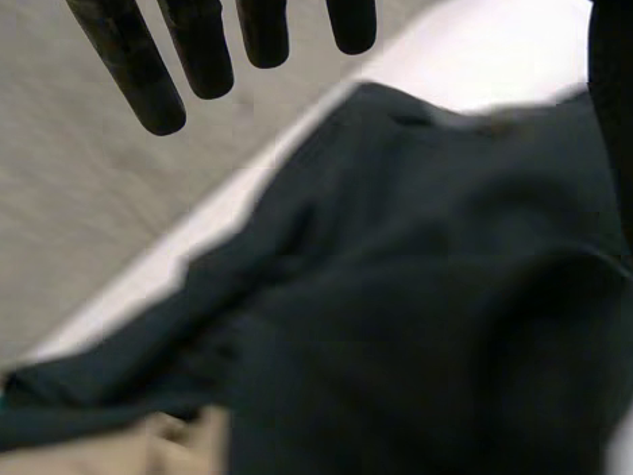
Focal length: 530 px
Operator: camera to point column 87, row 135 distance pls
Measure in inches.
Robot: About 26.1 in.
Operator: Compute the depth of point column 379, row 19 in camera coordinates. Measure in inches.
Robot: Maybe 34.8 in.
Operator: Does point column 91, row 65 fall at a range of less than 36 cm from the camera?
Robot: Nope.
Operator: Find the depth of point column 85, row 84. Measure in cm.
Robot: 65.5 cm or so.
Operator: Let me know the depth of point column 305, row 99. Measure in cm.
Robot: The depth is 81.8 cm.
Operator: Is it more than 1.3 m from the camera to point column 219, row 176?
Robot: Nope.
